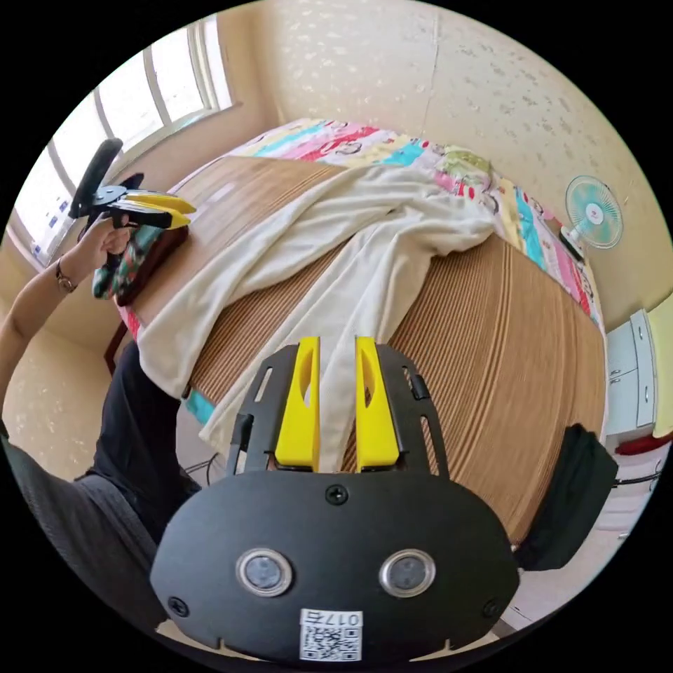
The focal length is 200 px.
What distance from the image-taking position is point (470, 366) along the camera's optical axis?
0.29 metres

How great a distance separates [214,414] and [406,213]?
59.1 centimetres

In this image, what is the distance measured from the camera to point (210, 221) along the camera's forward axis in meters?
0.44

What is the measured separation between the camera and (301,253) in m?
0.35

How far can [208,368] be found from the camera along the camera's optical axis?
0.29 meters

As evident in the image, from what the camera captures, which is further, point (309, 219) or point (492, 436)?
point (309, 219)

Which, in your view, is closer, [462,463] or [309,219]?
[462,463]

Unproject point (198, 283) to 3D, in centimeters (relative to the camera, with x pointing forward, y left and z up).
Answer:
(34.2, 29.0, 12.9)

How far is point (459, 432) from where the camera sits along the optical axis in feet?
0.84

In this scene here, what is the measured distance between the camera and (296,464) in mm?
59

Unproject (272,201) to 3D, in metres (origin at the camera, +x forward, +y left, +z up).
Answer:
(0.437, 0.175, 0.391)

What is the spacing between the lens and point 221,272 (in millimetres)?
343

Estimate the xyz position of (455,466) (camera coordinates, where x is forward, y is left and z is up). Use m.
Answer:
(0.238, -0.185, -0.188)

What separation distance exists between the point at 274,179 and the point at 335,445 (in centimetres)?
74.9

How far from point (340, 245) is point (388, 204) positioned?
212 millimetres

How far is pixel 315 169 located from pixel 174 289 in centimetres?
57.2

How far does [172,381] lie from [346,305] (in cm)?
34.6

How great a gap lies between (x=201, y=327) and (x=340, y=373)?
0.858ft

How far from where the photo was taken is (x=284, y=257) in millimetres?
347

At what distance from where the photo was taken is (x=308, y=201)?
1.302 feet

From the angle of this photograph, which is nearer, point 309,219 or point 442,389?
point 442,389
